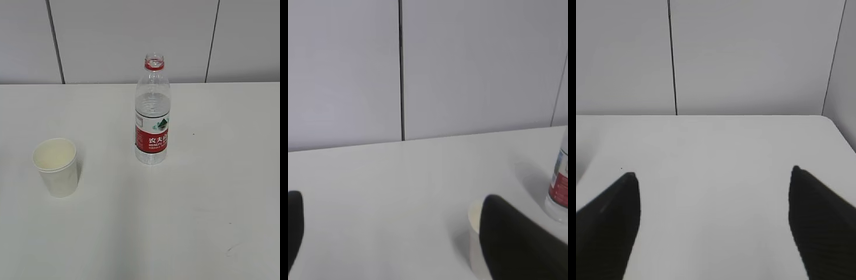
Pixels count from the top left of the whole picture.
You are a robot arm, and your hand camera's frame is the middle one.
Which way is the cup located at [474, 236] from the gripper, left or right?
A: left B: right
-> B: right
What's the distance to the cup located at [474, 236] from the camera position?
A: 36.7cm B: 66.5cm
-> A: 36.7cm
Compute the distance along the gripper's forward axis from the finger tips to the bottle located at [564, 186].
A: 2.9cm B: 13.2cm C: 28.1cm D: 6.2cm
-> C: 28.1cm
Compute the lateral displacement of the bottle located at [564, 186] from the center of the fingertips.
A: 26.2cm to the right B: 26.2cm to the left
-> A: 26.2cm to the right
